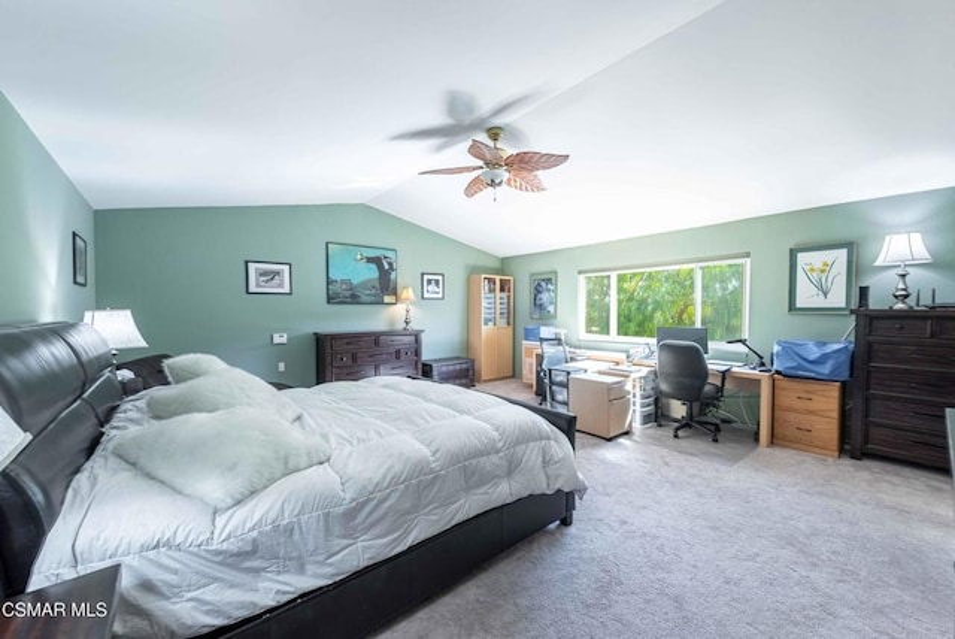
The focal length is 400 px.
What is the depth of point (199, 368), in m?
2.350
